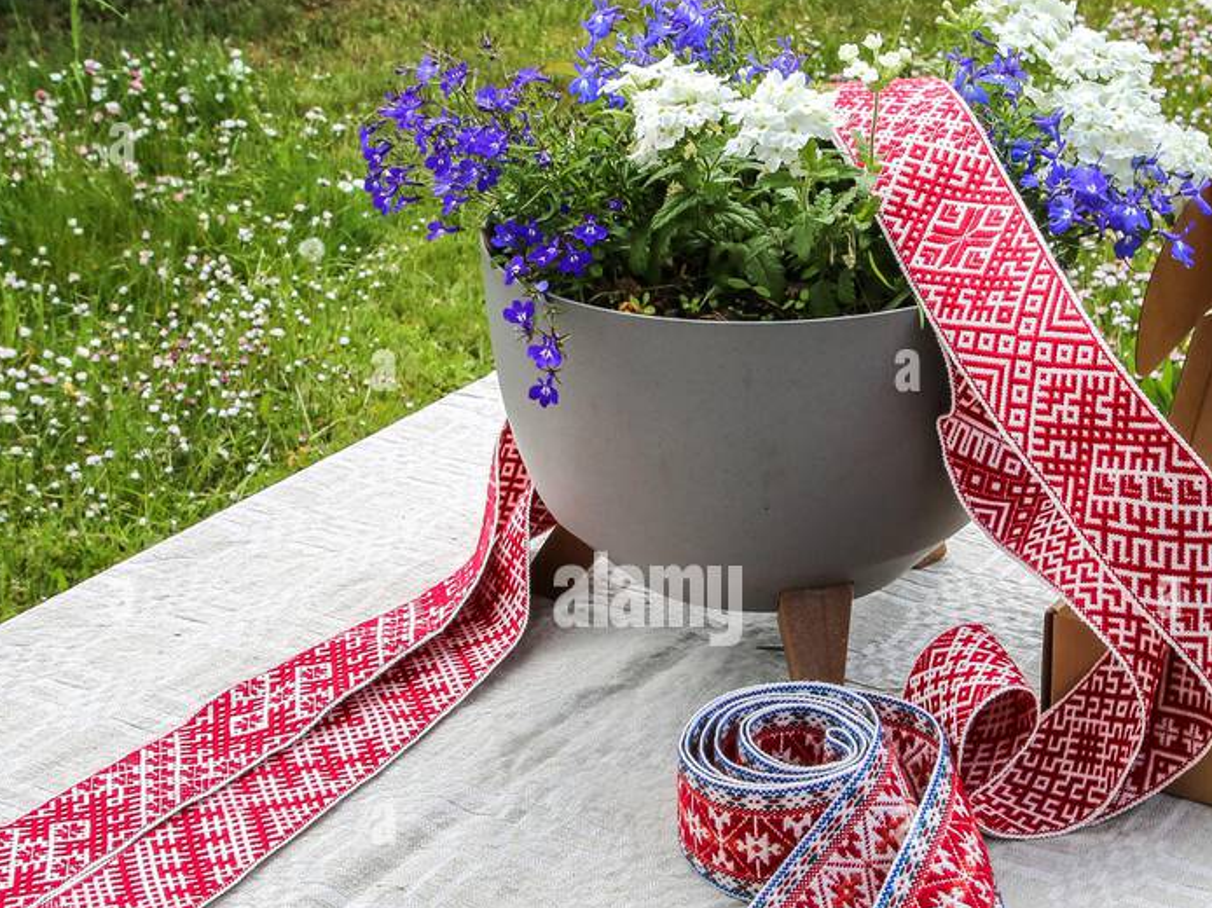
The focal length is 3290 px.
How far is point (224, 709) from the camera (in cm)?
174.6
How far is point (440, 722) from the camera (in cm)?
173.9
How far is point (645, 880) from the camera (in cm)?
159.8
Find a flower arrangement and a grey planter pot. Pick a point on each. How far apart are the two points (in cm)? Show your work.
Flower arrangement: at (760, 156), depth ≈ 157.9 cm
Grey planter pot: at (737, 440), depth ≈ 159.4 cm
Gap in the image plane ≈ 13.5 cm
Depth gap = 159.4 - 157.9 = 1.5 cm
Distance = √(gap in the image plane² + depth gap²) = √(13.5² + 1.5²) = 13.6 cm
